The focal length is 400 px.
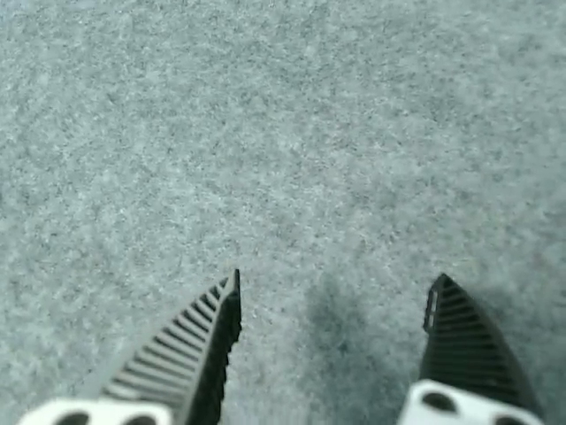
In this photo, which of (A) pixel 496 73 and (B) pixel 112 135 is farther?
(B) pixel 112 135

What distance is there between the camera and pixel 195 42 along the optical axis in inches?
8.77

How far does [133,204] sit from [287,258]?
0.081m

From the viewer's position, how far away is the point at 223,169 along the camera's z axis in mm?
188

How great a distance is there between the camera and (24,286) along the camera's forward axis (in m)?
0.185

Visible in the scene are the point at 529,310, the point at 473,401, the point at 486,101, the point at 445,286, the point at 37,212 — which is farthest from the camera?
the point at 37,212

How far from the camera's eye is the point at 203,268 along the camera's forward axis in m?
0.171

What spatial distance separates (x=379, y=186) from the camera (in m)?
0.169

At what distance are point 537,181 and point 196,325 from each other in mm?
141

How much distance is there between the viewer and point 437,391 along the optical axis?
7.4 centimetres

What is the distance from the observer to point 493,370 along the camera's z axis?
8.5 cm

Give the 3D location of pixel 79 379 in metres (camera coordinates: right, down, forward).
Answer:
(-0.083, 0.068, 0.164)

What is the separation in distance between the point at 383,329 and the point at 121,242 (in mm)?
121

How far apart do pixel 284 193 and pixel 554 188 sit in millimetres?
107

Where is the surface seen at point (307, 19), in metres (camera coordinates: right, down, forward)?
(0.014, -0.104, 0.213)

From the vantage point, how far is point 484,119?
0.171 meters

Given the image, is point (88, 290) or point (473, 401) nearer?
point (473, 401)

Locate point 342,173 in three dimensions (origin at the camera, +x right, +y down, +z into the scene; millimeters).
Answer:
(27, -18, 175)

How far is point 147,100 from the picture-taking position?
214mm

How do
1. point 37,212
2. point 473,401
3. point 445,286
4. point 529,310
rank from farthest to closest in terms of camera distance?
point 37,212, point 529,310, point 445,286, point 473,401

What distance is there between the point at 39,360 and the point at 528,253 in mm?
202

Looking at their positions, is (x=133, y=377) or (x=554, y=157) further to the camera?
(x=554, y=157)

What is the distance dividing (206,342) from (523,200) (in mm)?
133
